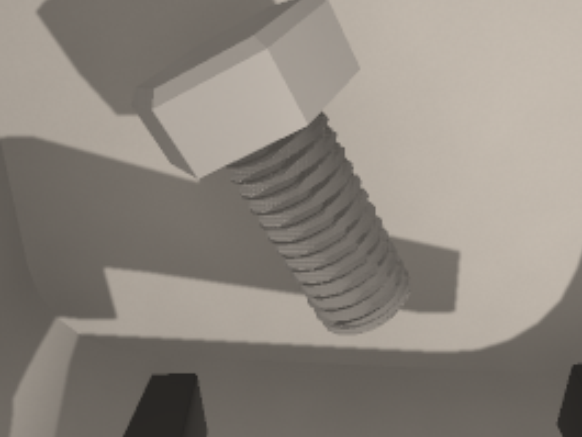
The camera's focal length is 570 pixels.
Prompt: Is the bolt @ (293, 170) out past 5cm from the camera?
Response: yes

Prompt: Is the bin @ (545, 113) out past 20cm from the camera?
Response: no

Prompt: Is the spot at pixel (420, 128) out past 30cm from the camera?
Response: no

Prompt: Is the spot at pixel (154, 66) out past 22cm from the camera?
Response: no

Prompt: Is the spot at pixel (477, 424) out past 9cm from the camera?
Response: yes

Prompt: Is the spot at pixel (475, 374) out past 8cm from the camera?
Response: yes

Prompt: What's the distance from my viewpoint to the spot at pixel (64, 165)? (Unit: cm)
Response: Close to 11.8cm.

